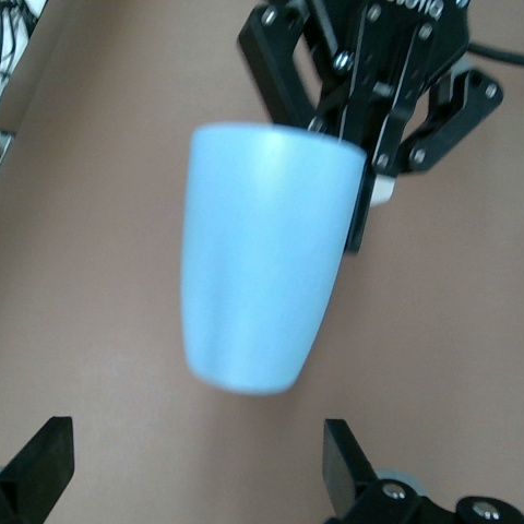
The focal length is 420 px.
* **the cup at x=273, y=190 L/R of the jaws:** Right.
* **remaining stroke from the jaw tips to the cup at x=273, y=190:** 3 cm.
